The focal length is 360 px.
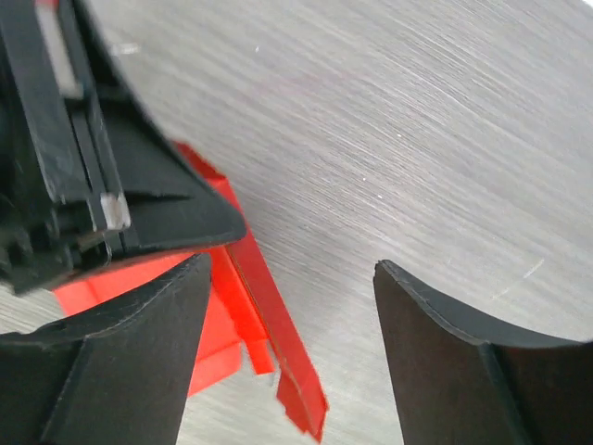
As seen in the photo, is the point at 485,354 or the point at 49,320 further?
the point at 49,320

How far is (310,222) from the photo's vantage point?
12.59 inches

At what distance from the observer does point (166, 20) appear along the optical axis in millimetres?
313

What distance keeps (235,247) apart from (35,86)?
4.49 inches

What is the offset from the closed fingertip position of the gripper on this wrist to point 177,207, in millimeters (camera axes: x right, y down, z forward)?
(-48, -24, 4)

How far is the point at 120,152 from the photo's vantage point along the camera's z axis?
0.137 metres

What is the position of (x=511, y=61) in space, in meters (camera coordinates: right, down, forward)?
(0.228, -0.171, 0.382)

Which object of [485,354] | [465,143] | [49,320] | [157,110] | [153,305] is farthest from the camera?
[465,143]

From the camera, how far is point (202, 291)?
0.458 feet

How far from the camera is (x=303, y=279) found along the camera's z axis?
12.34 inches

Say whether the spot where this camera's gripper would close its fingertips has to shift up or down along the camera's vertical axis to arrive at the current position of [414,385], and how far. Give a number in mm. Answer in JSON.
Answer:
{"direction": "down", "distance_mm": 27}

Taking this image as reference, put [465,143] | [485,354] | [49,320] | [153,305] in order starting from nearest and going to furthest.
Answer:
1. [485,354]
2. [153,305]
3. [49,320]
4. [465,143]

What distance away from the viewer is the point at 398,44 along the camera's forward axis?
1.170 feet

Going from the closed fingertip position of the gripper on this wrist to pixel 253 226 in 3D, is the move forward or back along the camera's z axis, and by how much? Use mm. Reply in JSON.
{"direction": "forward", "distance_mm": 160}

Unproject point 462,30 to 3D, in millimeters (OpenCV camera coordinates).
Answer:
(172, -200, 374)

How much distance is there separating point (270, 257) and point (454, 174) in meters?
0.198

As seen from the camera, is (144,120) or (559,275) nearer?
(144,120)

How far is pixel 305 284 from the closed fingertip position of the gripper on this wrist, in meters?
0.168

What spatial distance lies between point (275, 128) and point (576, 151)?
327 millimetres

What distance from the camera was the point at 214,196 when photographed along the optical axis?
176 millimetres

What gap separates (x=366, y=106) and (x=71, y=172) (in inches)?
11.50

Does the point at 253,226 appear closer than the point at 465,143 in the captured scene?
Yes

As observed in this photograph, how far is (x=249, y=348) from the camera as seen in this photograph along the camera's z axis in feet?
0.964

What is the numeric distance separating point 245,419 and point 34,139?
0.270 metres

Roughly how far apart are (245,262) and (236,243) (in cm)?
1.1

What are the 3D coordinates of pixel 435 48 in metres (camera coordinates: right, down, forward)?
(0.140, -0.176, 0.365)

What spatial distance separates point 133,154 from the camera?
14.2 centimetres
